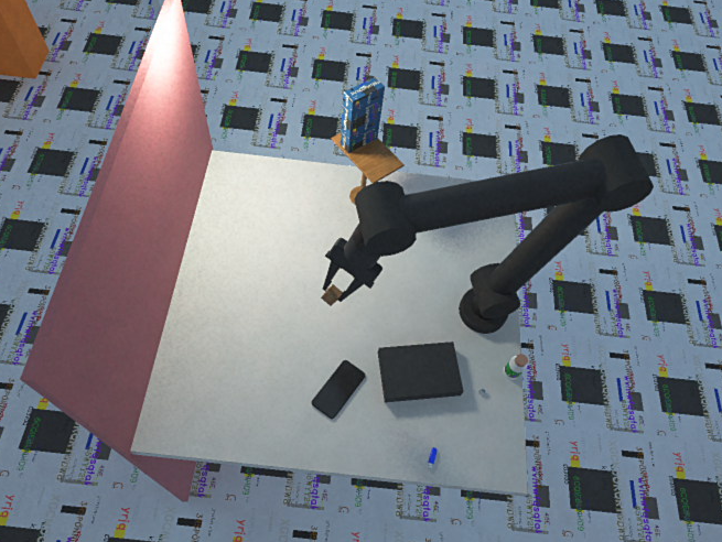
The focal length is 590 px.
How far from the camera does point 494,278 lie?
1.45m

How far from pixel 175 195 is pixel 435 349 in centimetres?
77.6

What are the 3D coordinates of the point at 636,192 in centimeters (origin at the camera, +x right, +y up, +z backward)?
(51.0, 14.6, -110.3)

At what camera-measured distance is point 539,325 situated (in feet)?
8.06

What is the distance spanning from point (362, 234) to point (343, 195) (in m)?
0.66

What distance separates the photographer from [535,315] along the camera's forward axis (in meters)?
2.48

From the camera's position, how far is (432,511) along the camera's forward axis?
2.07 metres

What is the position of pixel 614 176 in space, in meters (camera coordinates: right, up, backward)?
(0.461, 0.171, -1.082)

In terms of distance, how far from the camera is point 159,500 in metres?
2.02

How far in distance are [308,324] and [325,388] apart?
0.604 feet

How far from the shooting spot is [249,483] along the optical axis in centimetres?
207.4

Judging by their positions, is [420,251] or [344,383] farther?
[420,251]

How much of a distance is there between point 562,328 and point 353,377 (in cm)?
128.3

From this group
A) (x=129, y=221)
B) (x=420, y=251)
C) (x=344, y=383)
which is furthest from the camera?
(x=420, y=251)

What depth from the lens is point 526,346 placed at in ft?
7.90

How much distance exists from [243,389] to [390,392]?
1.206ft

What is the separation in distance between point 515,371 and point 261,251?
0.76 m

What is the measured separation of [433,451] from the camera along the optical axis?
4.670 ft

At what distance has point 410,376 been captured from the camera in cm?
148.4

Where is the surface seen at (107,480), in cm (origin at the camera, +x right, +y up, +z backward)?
(-87.9, -72.9, -204.2)

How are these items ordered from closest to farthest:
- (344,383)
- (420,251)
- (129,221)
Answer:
(129,221) → (344,383) → (420,251)

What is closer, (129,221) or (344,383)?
(129,221)
